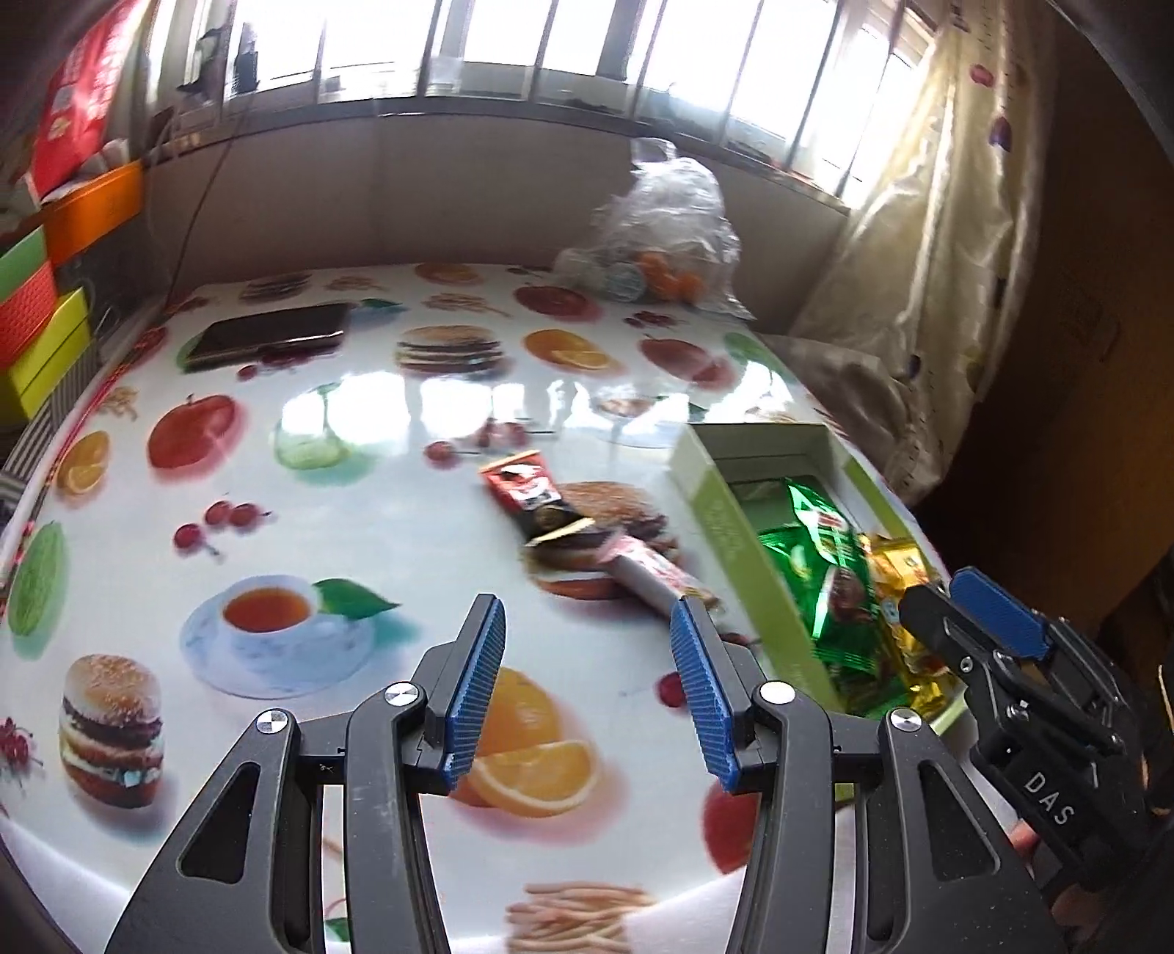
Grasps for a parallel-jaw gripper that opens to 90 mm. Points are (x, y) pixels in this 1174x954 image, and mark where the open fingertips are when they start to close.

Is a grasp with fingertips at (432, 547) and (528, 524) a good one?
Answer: No

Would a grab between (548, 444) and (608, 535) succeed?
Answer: No

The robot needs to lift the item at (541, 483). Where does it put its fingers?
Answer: [[489, 515], [569, 488]]

